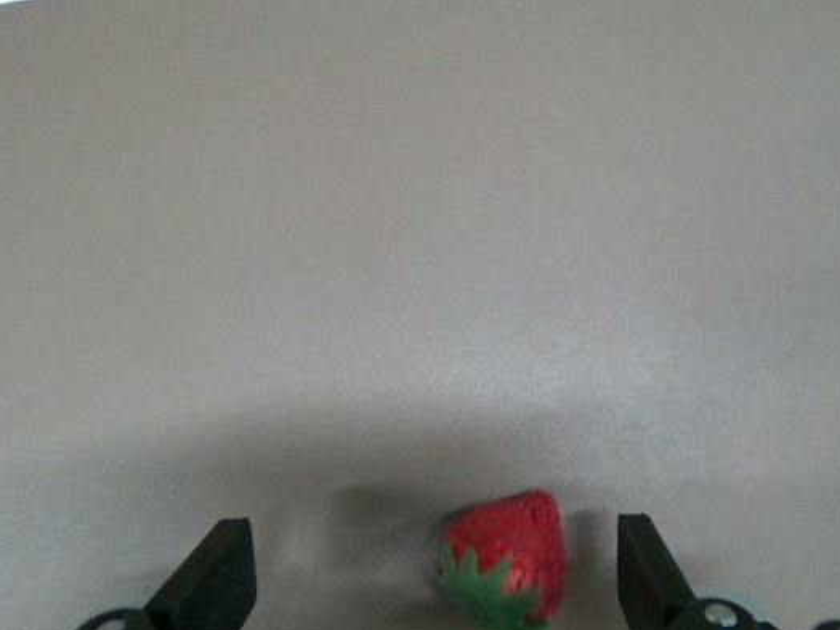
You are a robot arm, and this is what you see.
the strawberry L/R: right
